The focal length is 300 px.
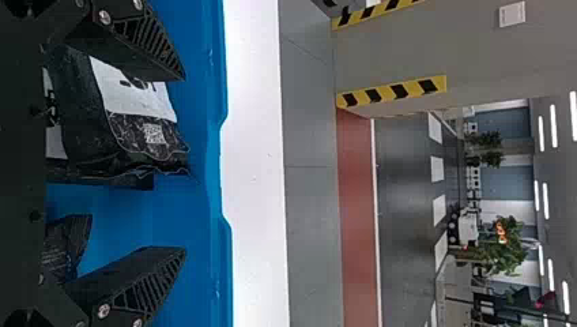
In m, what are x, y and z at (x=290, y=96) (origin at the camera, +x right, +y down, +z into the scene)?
(-0.016, -0.411, 1.840)

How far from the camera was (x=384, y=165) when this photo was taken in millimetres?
3472

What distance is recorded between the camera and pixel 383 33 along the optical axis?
2152 mm

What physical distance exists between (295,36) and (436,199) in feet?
19.126

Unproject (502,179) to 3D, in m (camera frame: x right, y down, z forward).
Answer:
(8.379, 0.678, 11.713)

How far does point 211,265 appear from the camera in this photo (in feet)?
0.745

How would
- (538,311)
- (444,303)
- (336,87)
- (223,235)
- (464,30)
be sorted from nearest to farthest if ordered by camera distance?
(223,235)
(464,30)
(336,87)
(538,311)
(444,303)

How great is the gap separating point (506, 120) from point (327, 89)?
465.23 inches

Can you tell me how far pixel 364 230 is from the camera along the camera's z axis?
9.226 feet

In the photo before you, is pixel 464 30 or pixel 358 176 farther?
pixel 358 176

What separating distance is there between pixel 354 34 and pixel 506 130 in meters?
11.669

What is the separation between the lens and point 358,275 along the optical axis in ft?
8.671

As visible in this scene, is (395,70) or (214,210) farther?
(395,70)

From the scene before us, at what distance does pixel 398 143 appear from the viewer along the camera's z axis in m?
4.039

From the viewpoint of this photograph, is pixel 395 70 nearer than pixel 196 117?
No

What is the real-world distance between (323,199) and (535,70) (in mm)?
1472

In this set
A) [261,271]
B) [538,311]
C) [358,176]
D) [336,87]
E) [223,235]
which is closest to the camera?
[223,235]

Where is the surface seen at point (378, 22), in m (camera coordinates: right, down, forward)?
(0.634, -1.033, 2.173)

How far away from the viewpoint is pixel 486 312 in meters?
9.682

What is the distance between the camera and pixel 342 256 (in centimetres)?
239.8

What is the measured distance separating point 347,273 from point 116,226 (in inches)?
96.92

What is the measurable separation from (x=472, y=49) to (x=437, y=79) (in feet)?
0.843

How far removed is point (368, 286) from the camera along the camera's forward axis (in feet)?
9.256
